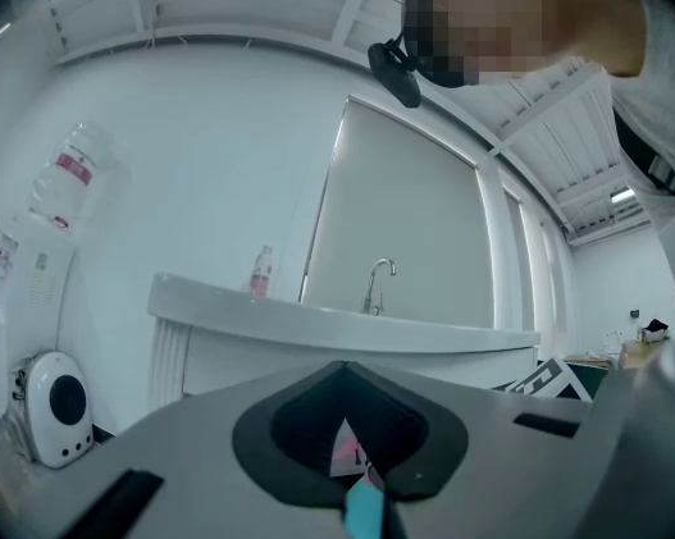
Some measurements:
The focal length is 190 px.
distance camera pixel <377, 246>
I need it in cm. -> 106.6 centimeters
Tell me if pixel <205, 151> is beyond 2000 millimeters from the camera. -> no
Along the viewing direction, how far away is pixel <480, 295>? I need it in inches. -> 50.5 inches
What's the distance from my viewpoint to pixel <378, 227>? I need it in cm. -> 109.1 centimeters
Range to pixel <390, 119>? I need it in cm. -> 131.4 centimeters
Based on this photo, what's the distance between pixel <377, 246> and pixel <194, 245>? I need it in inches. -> 34.7 inches
